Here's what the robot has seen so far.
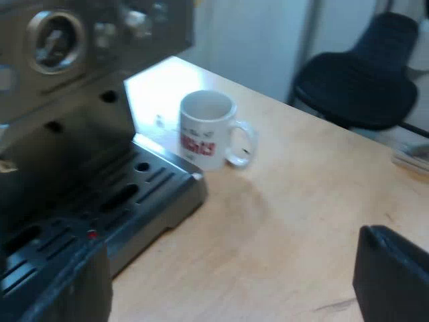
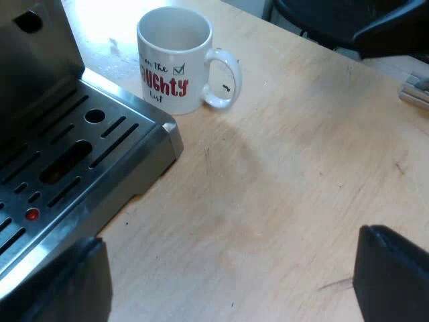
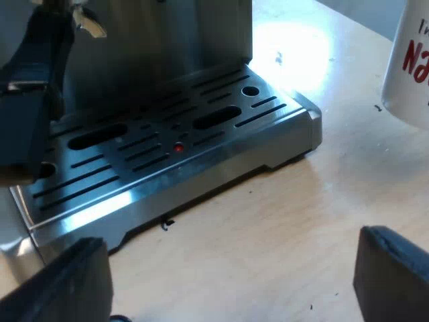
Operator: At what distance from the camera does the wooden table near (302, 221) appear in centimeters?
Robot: The image puts the wooden table near (302, 221) at a depth of 39.0 cm.
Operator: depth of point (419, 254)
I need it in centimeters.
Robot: Point (419, 254) sits 9.6 cm from the camera.
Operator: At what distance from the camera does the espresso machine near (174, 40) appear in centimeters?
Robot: The image puts the espresso machine near (174, 40) at a depth of 40.7 cm.
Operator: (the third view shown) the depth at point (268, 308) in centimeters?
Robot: From where the picture was taken, point (268, 308) is about 32.8 cm away.
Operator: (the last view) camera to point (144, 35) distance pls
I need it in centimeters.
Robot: Point (144, 35) is at a depth of 38.3 cm.
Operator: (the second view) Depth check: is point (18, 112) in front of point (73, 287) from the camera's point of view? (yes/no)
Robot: No.
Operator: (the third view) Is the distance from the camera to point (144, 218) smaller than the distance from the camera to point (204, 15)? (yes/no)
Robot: Yes.
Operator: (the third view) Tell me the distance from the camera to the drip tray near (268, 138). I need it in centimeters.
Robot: The camera is separated from the drip tray near (268, 138) by 39.2 cm.
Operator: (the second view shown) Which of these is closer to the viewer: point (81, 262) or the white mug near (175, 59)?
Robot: Between point (81, 262) and the white mug near (175, 59), the one more in the foreground is point (81, 262).
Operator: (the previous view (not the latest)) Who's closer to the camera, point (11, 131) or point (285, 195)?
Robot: Between point (11, 131) and point (285, 195), the one more in the foreground is point (11, 131).
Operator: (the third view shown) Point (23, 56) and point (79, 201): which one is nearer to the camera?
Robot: Point (23, 56) and point (79, 201) differ in depth, and the closer of them is point (23, 56).
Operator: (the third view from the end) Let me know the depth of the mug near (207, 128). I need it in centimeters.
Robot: The distance from the camera to the mug near (207, 128) is 54.3 cm.
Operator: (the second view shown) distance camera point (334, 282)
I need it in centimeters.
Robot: Point (334, 282) is at a depth of 38.4 cm.
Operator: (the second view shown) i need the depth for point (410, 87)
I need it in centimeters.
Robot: The range from the camera to point (410, 87) is 53.5 cm.
